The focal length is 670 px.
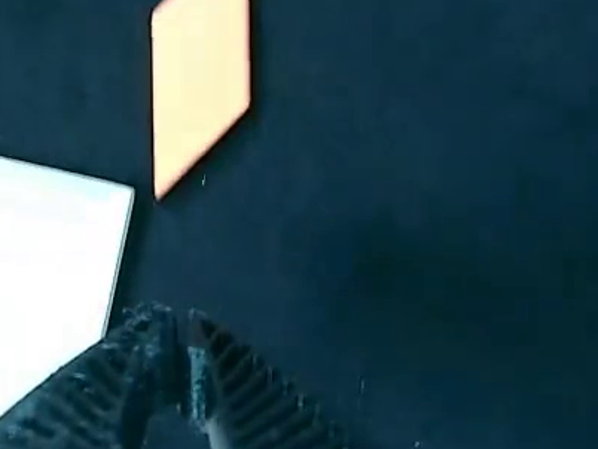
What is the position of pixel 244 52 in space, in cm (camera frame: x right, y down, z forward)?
(-1.5, -4.6, 18.1)

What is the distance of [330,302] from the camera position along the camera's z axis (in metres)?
0.194

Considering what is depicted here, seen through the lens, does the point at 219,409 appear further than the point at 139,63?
No

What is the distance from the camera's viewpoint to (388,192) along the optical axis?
19.5 cm

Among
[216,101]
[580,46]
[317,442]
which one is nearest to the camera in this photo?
[317,442]

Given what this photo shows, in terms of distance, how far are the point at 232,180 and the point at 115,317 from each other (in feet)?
0.167

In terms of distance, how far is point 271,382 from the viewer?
0.365 feet

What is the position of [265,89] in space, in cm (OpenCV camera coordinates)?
(-0.9, -3.8, 18.9)

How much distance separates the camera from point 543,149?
202 millimetres

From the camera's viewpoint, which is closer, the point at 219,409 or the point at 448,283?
the point at 219,409

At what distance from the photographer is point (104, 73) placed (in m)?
0.183

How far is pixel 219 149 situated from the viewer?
188mm

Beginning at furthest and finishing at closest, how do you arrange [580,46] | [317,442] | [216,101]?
[580,46], [216,101], [317,442]

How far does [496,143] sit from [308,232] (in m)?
0.059

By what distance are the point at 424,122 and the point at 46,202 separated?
108 millimetres

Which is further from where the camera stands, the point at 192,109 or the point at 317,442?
the point at 192,109

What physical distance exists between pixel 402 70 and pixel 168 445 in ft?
0.408

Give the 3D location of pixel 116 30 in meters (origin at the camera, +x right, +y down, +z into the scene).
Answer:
(-0.050, -0.054, 0.184)

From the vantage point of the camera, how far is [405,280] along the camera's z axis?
19.7 cm

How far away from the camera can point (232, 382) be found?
0.111m

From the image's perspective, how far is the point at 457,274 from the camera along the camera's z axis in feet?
0.653

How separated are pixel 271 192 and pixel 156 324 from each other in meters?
0.074

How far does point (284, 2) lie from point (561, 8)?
3.07 inches
